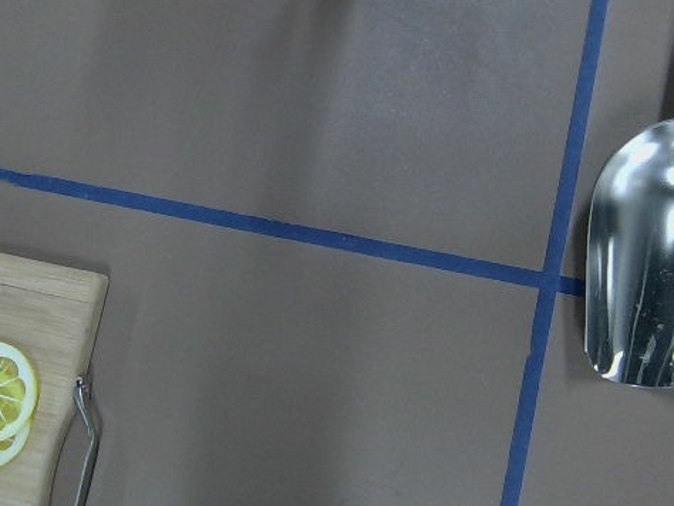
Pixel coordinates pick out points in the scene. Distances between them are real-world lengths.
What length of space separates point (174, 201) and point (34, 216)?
0.09m

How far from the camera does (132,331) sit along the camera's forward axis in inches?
15.60

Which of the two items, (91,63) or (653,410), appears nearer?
(653,410)

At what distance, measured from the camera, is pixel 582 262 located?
1.283 feet

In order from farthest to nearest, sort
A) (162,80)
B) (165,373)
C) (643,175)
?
(162,80)
(165,373)
(643,175)

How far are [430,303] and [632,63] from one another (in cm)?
19.0

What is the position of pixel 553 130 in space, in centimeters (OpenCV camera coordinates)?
(13.0, -7.4, 40.3)

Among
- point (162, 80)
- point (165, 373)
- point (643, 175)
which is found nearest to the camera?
point (643, 175)

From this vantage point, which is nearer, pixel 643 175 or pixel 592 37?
pixel 643 175

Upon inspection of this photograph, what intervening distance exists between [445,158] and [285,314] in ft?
0.45

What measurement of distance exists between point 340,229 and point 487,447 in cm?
15.3

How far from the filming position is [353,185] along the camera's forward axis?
403 mm

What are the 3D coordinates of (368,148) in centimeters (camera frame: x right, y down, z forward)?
(1.9, -6.4, 40.6)

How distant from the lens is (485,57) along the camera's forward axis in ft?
1.35

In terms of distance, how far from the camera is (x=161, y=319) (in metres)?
0.40

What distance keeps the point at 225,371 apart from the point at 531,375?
0.588 feet

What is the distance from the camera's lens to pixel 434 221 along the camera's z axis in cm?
39.8

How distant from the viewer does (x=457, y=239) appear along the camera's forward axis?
39.6 cm

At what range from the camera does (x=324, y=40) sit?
1.366 feet

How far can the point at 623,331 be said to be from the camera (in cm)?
36.6

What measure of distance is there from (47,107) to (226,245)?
0.15 meters

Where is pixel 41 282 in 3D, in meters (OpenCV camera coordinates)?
(-0.177, 0.017, 0.387)

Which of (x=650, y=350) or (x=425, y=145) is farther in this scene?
(x=425, y=145)
